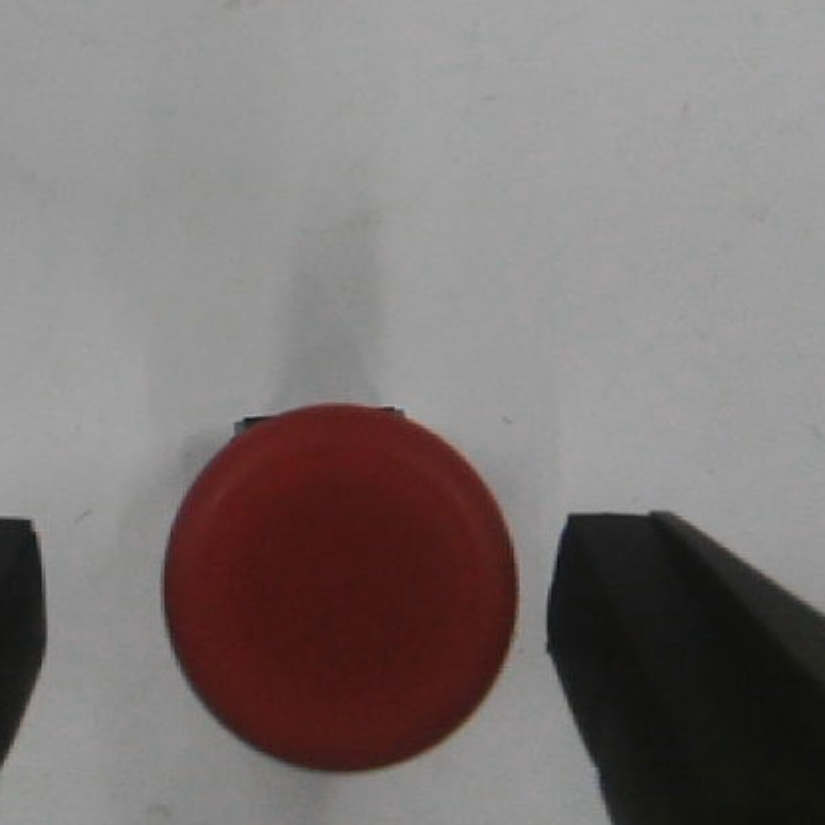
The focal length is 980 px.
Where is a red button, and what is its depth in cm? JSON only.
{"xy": [342, 566], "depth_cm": 11.2}
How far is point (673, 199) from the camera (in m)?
0.19
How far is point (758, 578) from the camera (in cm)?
9.8
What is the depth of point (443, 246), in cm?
19.2
